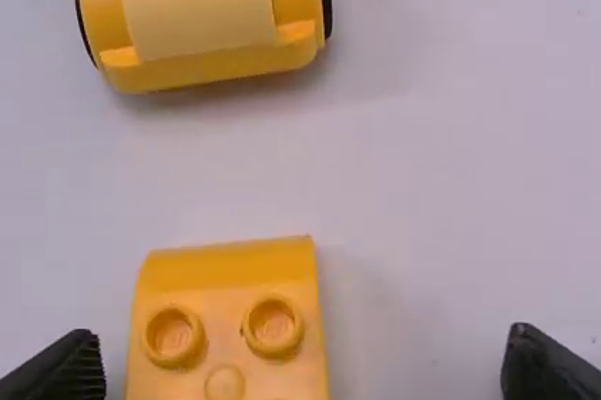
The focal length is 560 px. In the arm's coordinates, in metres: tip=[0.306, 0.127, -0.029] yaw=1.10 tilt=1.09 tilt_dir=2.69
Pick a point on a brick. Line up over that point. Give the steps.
Brick: at (225, 375)
Spot straight below the gripper: (300, 358)
Gap right in the image ≈ -0.011 m
Gap up in the image ≈ -0.005 m
Image right, in the arm's axes = (cos(yaw), sin(yaw)) = (cos(1.10), sin(1.10)) = (0.454, 0.891)
Image up, in the arm's axes = (-sin(yaw), cos(yaw)) = (-0.891, 0.454)
Move = gap right × image right + gap up × image up = -0.011 × (0.454, 0.891) + (-0.005) × (-0.891, 0.454) = (-0.001, -0.012) m
Goal = tip + move = (0.306, 0.127) + (-0.001, -0.012) = (0.305, 0.115) m
Distance to move = √((-0.001)² + (-0.012)²) = 0.012 m
Lined up already (within 0.02 m)? 0.012 < 0.02, so yes
